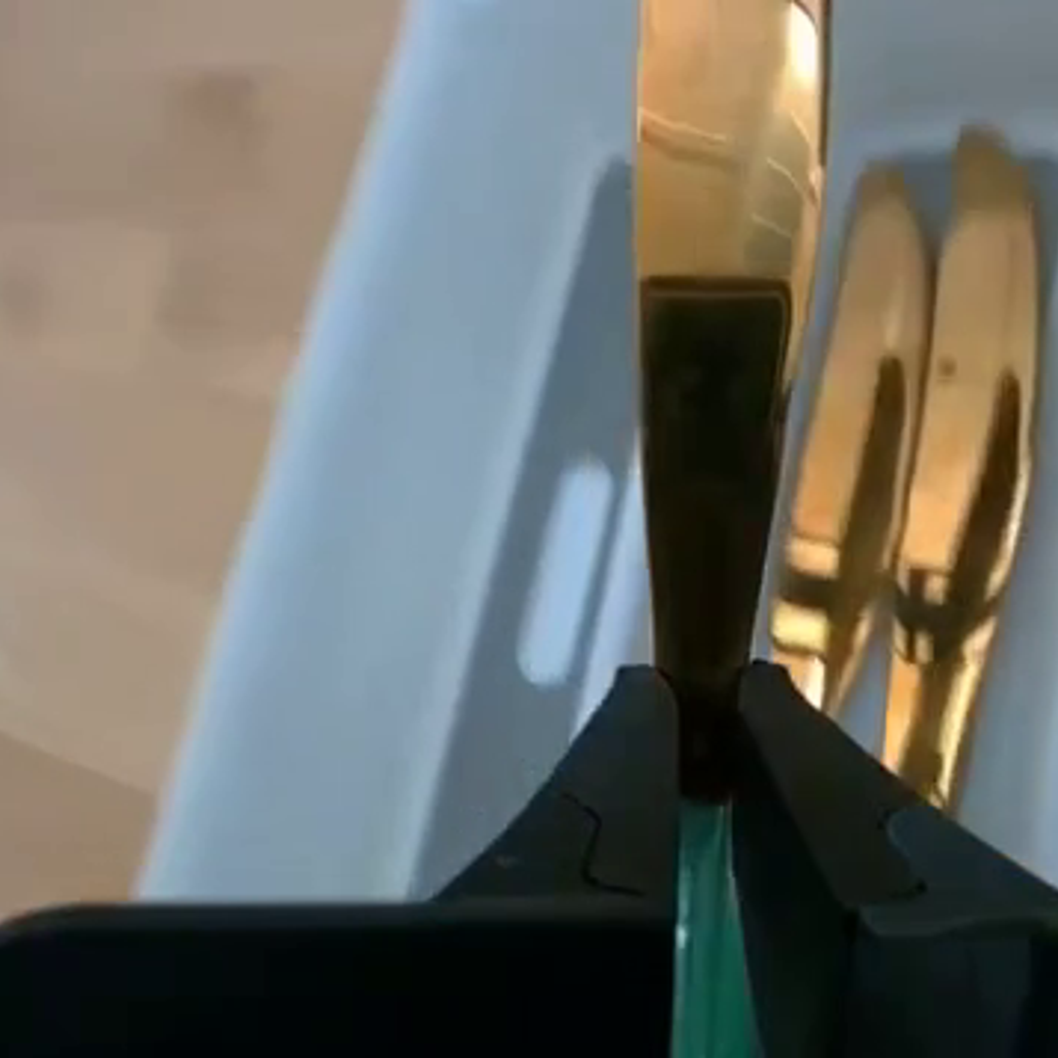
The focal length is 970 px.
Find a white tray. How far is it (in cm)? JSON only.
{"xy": [434, 620], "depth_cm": 18.0}
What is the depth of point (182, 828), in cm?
14.7
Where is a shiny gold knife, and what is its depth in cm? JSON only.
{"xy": [979, 374], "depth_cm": 15.5}
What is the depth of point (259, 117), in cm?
26.5
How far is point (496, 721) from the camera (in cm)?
18.2
